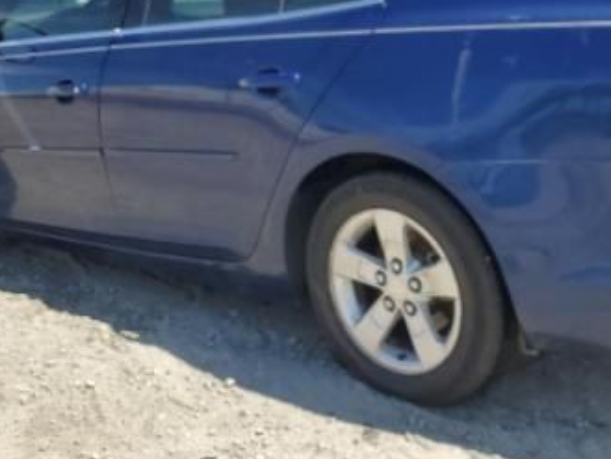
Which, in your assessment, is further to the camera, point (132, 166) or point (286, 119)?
point (132, 166)

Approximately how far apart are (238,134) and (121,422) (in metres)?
0.98

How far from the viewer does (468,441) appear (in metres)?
2.91

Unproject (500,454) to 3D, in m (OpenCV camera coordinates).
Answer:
(0.56, 0.65, 2.84)

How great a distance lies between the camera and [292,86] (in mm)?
3076

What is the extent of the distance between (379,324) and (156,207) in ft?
3.34

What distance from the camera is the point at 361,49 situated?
290 centimetres

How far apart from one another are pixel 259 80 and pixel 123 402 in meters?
1.13

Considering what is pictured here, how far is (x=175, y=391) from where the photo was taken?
3366 mm

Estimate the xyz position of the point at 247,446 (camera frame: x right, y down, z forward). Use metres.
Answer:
(-0.17, 0.64, 2.99)

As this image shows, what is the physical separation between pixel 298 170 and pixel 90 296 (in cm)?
146

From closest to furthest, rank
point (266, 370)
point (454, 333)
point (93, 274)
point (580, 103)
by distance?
point (580, 103)
point (454, 333)
point (266, 370)
point (93, 274)

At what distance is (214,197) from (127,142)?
0.45 meters

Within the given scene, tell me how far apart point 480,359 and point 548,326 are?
0.26 meters

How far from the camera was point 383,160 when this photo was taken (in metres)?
2.95

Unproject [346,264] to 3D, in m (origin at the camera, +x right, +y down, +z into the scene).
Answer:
(0.13, 0.11, 3.13)

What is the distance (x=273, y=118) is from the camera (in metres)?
3.14

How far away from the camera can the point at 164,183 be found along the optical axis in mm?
3583

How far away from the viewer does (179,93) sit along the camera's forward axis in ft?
11.2

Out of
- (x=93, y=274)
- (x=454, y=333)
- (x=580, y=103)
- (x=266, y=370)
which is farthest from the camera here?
(x=93, y=274)

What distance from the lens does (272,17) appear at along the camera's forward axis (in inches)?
126

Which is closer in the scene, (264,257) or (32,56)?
(264,257)

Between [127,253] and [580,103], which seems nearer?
[580,103]
